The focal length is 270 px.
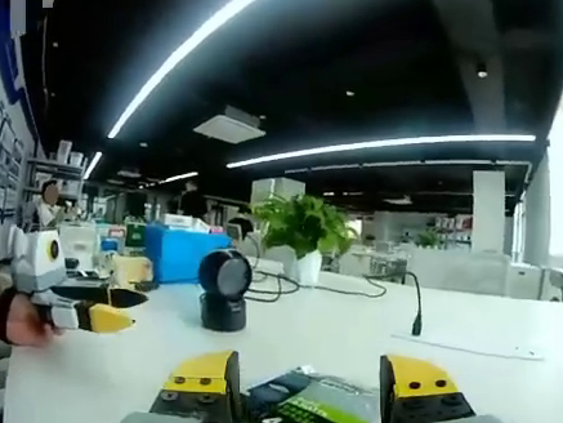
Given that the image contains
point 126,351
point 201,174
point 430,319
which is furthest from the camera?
point 201,174

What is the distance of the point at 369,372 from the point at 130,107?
4.39 meters

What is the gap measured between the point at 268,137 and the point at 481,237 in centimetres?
435.1

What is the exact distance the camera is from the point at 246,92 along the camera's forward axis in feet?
10.98

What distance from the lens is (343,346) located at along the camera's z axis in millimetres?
389

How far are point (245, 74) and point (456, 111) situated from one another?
8.828 feet

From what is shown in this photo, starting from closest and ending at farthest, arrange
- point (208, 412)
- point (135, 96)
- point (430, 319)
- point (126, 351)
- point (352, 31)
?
point (208, 412)
point (126, 351)
point (430, 319)
point (352, 31)
point (135, 96)

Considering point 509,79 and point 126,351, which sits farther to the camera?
point 509,79

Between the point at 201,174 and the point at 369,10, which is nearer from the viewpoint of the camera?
the point at 369,10

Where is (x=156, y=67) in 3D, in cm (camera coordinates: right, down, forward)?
(-161.2, -177.8, 281.5)

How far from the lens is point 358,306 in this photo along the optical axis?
0.64m

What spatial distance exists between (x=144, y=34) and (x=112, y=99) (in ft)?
5.84

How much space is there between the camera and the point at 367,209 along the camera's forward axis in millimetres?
5440

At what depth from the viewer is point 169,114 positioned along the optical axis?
13.275 ft

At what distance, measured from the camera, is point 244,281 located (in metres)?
0.45

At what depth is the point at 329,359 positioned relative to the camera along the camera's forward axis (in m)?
0.34

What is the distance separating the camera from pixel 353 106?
10.963ft

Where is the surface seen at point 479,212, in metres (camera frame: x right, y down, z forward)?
(3.760, -0.034, 4.234)

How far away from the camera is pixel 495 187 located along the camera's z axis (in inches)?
161.84

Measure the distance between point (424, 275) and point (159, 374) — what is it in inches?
42.21

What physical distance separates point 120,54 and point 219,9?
5.490 feet

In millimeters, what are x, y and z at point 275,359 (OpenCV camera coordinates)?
(-14, 199, 334)

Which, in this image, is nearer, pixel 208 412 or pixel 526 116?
pixel 208 412
